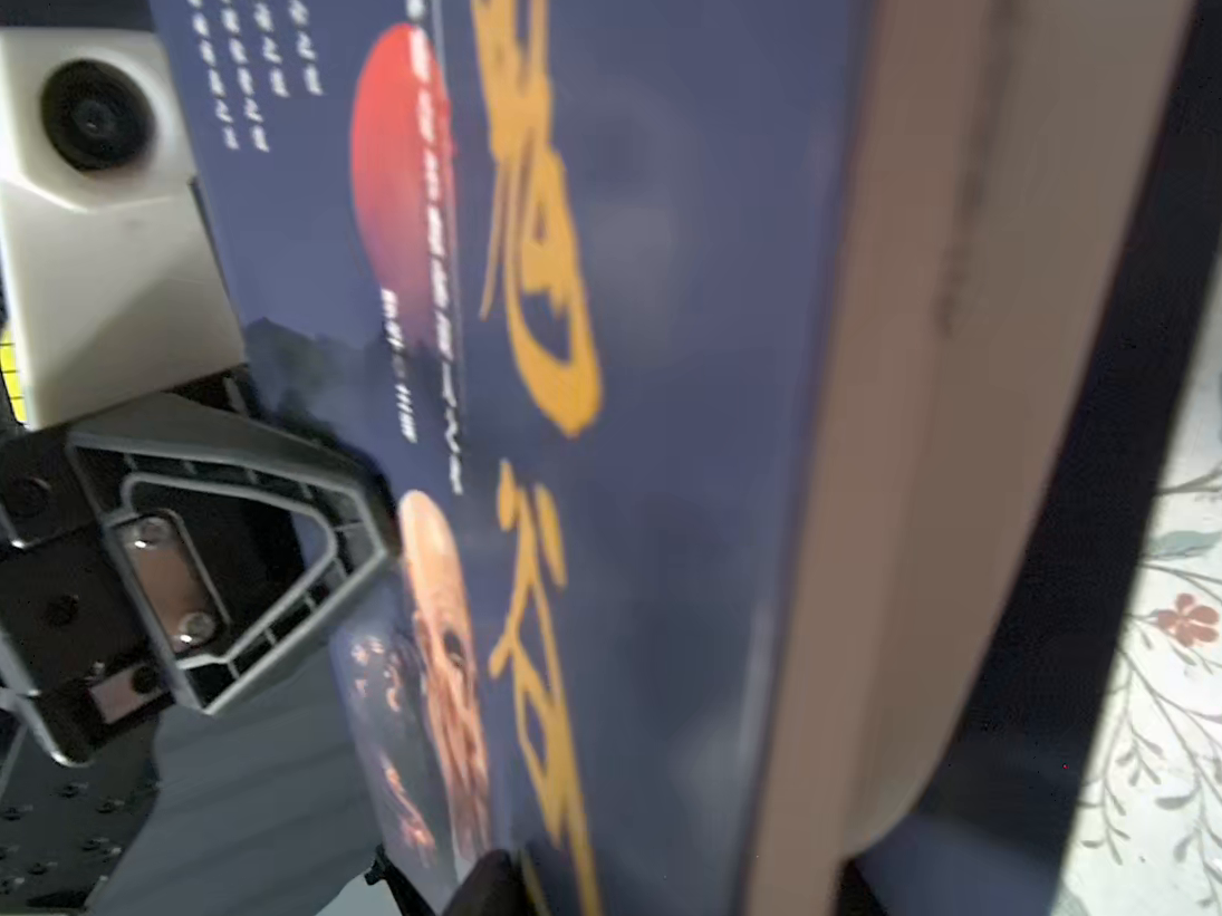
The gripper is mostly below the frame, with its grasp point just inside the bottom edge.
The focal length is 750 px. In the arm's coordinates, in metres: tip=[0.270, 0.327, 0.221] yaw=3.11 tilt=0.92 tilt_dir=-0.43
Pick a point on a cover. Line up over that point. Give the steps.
Cover: pixel (513, 29)
Going straight down, the gripper lands at: (1208, 589)
Offset right in the picture: about 0.009 m, after correcting for the viewing angle (in raw pixels, the point is left of the landing spot)
Offset up in the picture: about 0.087 m
Picture right, in the arm's axes = (cos(yaw), sin(yaw)) = (cos(3.11), sin(3.11)) = (-1.000, 0.032)
Picture up, in the arm's axes = (-sin(yaw), cos(yaw)) = (-0.032, -1.000)
Move = offset right * picture right + offset up * picture up = 0.009 * (-1.000, 0.032) + 0.087 * (-0.032, -1.000) = (-0.012, -0.087) m
Target = tip + move = (0.270, 0.327) + (-0.012, -0.087) = (0.258, 0.240) m
Length of the move = sqrt((-0.012)^2 + (-0.087)^2) = 0.088 m
Already lined up (within 0.02 m)? 0.088 >= 0.02, so no
